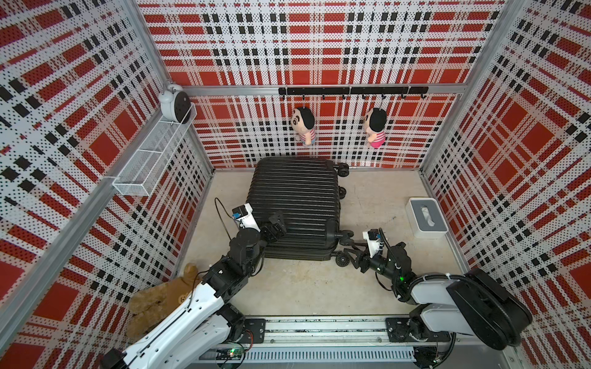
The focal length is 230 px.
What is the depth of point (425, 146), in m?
1.18
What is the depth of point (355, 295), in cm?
82.6
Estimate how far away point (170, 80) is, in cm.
88.5
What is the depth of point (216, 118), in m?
1.04
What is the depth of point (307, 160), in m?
0.99
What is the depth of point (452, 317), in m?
0.53
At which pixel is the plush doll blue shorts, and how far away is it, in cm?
(303, 119), 92.5 cm
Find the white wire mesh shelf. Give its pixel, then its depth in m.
(140, 176), 0.697 m
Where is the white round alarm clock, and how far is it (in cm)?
(176, 105), 79.4 cm
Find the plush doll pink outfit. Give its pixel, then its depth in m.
(375, 120), 0.957 m
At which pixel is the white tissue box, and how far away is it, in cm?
(427, 220), 96.5 cm
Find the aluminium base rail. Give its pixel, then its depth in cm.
(265, 341), 74.7 cm
